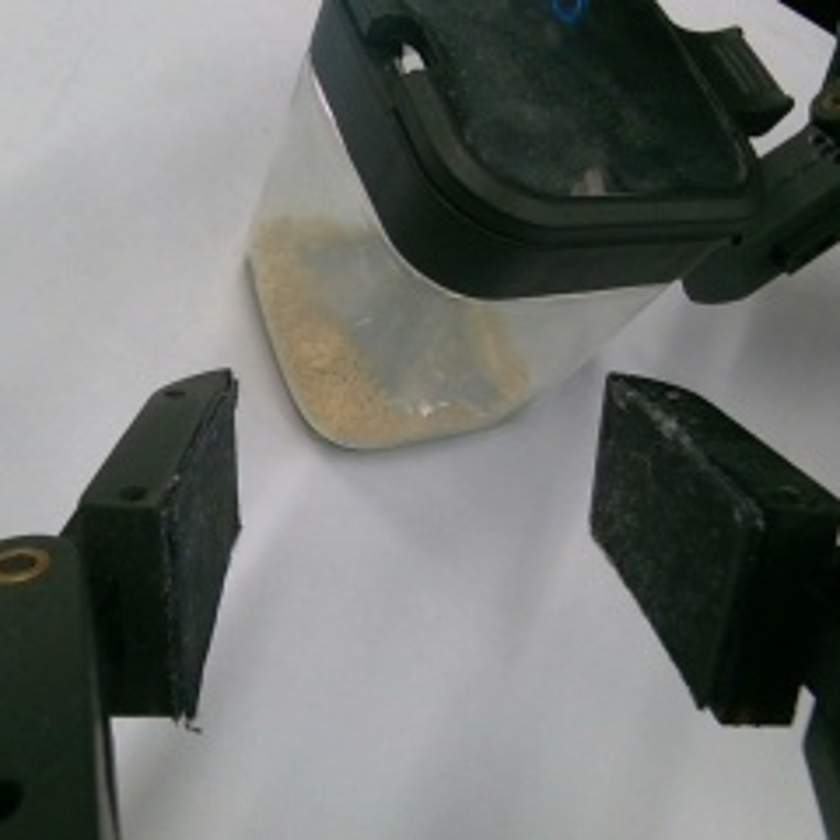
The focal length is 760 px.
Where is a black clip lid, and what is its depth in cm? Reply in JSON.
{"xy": [551, 152], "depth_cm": 12.8}
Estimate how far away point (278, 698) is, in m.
0.156
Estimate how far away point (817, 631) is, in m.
0.076
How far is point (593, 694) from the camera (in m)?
0.179
